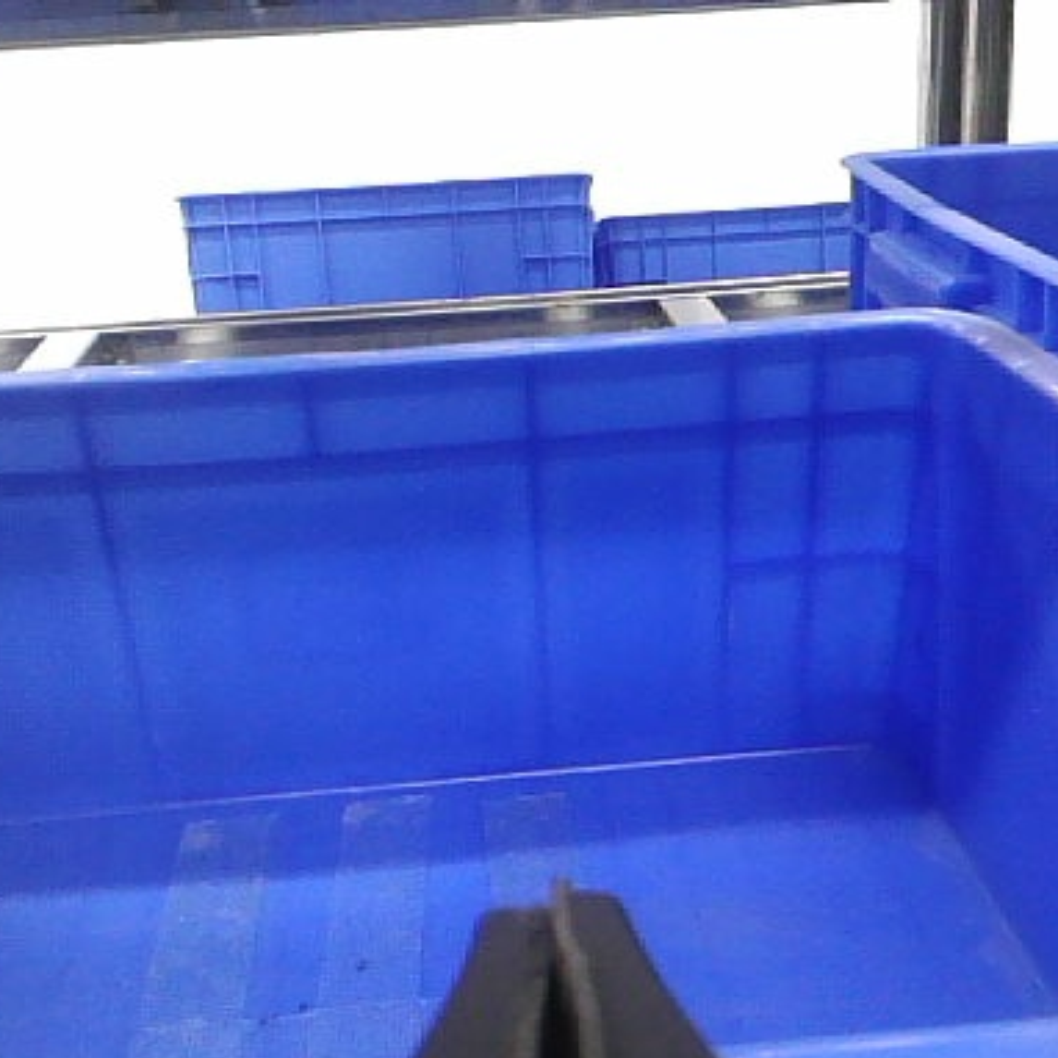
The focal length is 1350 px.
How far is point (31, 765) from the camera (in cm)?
45.7
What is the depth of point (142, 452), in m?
0.413
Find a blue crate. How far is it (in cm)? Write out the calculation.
Location: (458, 236)
Edges: (189, 255), (590, 232)
Apparent size = √((590 − 189)² + (255 − 232)²) = 402 px
Actual size ≈ 36.9 cm
Distance from the camera = focal length × actual size ÷ apparent size = 1350 × 36.9 ÷ 402 = 123.9 cm
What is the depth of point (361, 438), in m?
0.416
